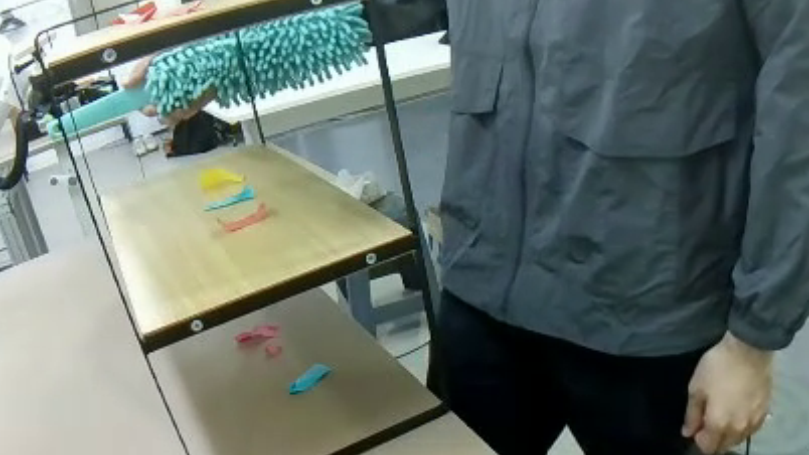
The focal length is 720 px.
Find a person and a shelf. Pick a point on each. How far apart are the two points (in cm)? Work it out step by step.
Person: at (638, 117), depth ≈ 54.8 cm
Shelf: at (298, 250), depth ≈ 51.6 cm
Offset across the image ≈ 28.6 cm
Depth offset = 54.8 - 51.6 = 3.2 cm
Distance = √(offset across the image² + depth offset²) = √(28.6² + 3.2²) = 28.8 cm
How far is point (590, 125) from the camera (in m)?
0.58
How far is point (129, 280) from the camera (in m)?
0.52
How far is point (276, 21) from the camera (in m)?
0.41
